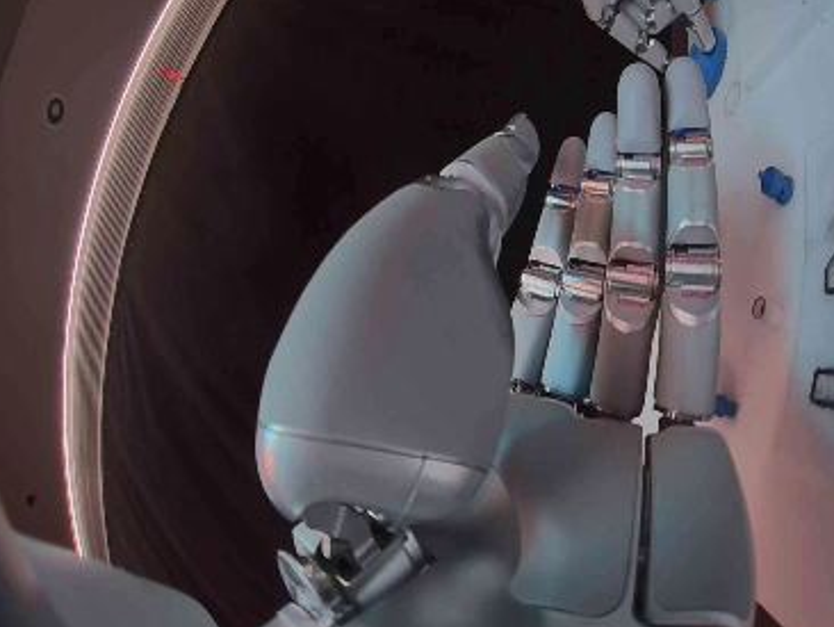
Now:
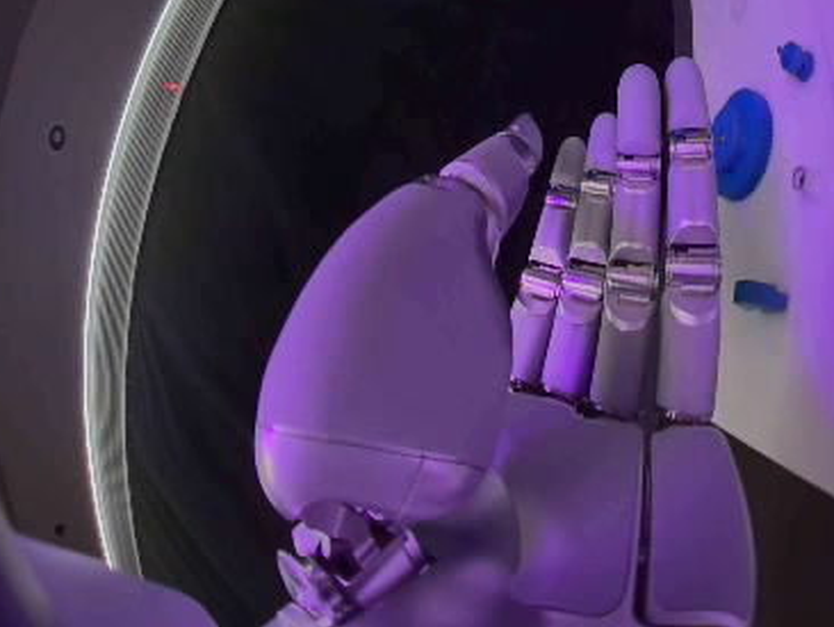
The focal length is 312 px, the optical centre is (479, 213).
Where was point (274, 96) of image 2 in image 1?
[273, 102]
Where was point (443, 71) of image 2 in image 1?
[440, 101]
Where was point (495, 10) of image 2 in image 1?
[496, 45]
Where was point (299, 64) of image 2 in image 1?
[300, 73]
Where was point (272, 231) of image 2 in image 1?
[261, 237]
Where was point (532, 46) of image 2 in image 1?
[529, 87]
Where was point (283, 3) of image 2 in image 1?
[289, 7]
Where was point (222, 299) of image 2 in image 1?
[207, 297]
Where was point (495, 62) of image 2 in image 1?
[492, 99]
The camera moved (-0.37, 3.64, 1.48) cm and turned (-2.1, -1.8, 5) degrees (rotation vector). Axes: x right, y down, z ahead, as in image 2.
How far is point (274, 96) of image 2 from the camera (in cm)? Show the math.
Same point in image 1: (273, 102)
Lens distortion: too large to triangulate
Estimated depth: about 77.7 cm
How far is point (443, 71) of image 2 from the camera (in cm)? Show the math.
Same point in image 1: (440, 101)
Lens distortion: too large to triangulate
Estimated depth: about 71.6 cm
